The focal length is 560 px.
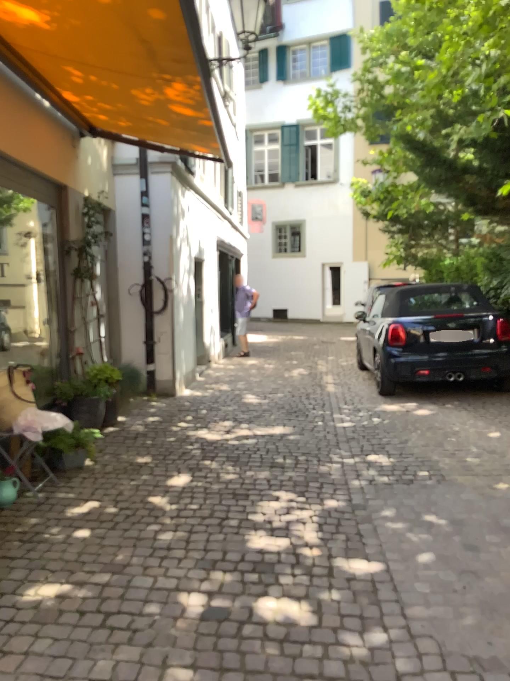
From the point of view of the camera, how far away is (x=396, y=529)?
3225 millimetres

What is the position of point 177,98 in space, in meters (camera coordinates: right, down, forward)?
(-0.55, -1.68, 3.91)

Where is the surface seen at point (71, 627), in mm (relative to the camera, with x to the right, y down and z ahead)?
(-750, 1175, 2271)

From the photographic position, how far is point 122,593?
2529mm

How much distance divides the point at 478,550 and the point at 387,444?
1979 millimetres

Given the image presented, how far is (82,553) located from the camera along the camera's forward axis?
9.53ft

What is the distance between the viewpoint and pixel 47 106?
189 inches

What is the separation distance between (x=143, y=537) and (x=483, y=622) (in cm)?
175

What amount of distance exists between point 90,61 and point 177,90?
0.57m

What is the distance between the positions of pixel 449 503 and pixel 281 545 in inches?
48.9

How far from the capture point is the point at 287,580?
267 cm

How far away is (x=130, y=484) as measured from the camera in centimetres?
391

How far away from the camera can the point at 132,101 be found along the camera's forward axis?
14.0 feet

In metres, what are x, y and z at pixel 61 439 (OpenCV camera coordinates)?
(-1.48, 0.76, 4.24)

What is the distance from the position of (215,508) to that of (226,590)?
96cm

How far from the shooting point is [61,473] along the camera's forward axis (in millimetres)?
4070

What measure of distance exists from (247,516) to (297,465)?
1.06m

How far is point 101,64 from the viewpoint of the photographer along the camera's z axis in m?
3.58
